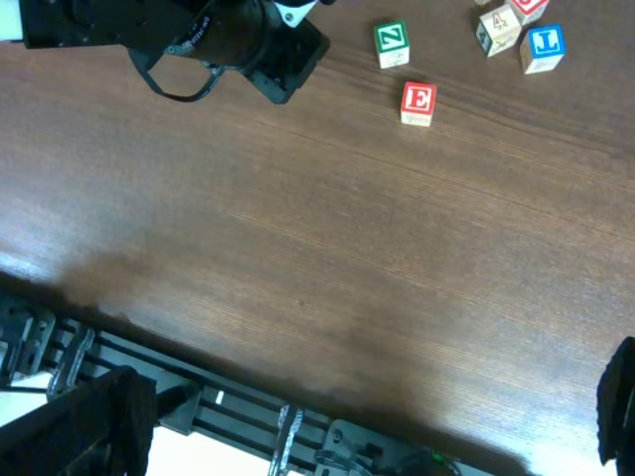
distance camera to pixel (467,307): 0.405 m
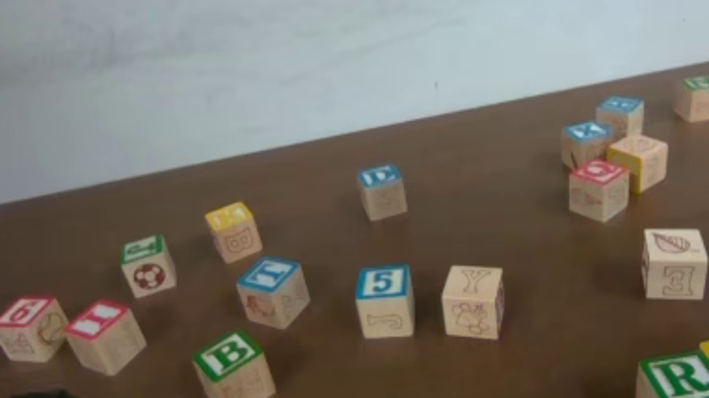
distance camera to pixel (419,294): 0.383 m
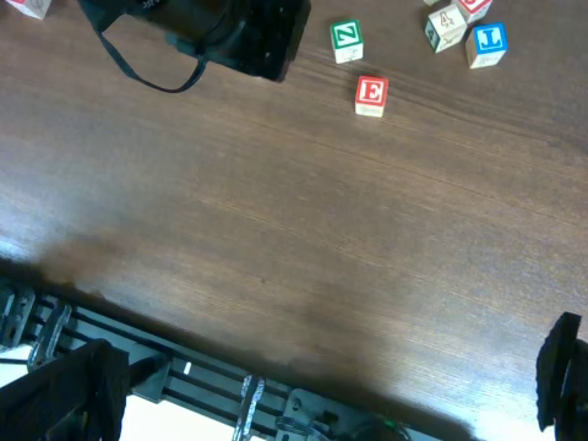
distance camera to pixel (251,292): 0.437 m
